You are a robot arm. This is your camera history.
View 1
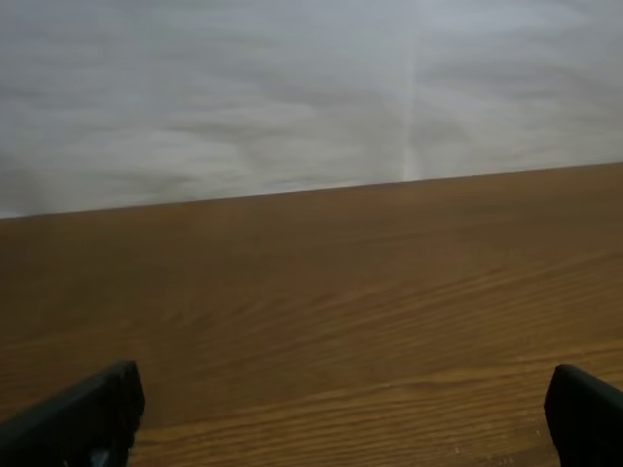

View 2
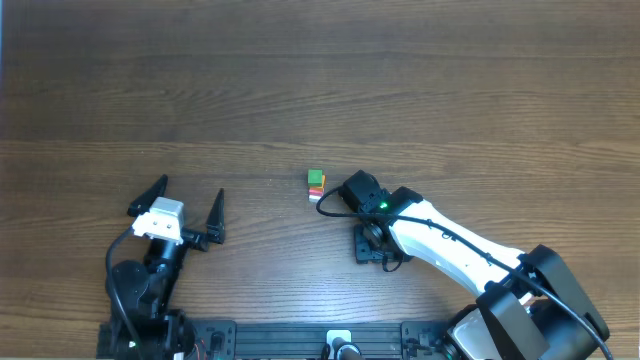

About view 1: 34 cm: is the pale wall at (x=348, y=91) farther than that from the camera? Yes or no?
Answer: Yes
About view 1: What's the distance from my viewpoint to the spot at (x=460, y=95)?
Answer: 62.0 cm
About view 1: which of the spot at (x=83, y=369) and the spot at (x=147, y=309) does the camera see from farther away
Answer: The spot at (x=147, y=309)
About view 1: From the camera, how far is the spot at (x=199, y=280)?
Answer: 45.0 cm
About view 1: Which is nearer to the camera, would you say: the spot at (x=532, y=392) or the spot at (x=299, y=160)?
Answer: The spot at (x=532, y=392)
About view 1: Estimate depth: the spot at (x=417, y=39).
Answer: 57.2 cm
